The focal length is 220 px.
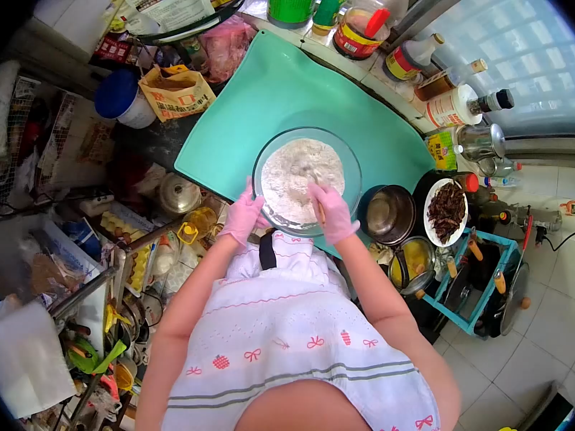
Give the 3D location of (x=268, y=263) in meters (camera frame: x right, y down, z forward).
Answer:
(-0.036, 0.091, 0.413)

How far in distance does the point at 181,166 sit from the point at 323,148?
0.395m

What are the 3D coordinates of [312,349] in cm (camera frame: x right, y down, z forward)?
(2.6, 14.3, 20.5)

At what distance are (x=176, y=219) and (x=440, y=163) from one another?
3.868 ft

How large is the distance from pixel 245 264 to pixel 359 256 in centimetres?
23.7

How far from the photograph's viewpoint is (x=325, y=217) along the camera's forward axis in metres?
0.448

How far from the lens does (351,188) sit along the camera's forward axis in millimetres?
582

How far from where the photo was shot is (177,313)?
0.308 metres

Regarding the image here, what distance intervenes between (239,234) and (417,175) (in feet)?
2.008

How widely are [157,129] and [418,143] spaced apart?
82.0 centimetres

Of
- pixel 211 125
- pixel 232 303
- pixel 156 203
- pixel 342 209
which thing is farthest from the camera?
pixel 156 203

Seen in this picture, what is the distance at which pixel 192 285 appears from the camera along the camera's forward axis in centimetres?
35.2

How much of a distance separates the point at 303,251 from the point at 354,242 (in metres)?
0.112

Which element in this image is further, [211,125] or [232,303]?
[211,125]

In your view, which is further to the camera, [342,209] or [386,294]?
[342,209]

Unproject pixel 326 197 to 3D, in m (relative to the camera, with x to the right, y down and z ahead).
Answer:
(0.081, -0.038, 0.459)

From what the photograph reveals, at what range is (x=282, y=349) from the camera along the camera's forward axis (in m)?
0.202

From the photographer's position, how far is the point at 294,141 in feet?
1.784

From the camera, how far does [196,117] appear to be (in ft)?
1.821

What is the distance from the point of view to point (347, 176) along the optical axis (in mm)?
574

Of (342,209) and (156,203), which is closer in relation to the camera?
(342,209)

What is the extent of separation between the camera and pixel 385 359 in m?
0.191

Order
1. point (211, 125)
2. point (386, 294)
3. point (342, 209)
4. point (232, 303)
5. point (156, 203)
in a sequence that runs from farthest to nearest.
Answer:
point (156, 203), point (211, 125), point (342, 209), point (386, 294), point (232, 303)
